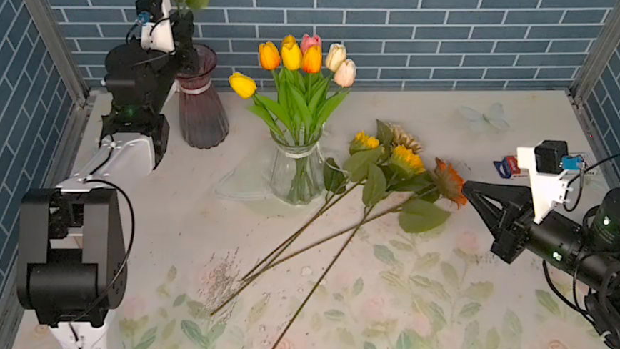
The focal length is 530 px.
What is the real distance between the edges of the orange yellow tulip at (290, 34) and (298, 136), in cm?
18.2
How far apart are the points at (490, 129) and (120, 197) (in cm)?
84.2
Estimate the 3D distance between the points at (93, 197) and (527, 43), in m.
0.987
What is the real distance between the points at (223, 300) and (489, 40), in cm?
78.1
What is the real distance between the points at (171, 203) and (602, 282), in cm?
75.6
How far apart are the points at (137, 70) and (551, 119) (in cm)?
93.6
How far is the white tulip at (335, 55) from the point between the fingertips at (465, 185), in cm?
31.2
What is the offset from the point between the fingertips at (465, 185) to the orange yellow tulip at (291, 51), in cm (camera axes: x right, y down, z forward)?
-23.5, -20.3, 17.1
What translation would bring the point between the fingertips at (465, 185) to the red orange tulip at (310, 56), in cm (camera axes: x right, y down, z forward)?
-20.4, -19.2, 15.2
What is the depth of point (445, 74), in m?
1.244
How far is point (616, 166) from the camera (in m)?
1.156
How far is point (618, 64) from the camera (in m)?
1.145
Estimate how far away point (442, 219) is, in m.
0.991
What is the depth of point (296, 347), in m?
0.865
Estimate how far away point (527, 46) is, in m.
1.180
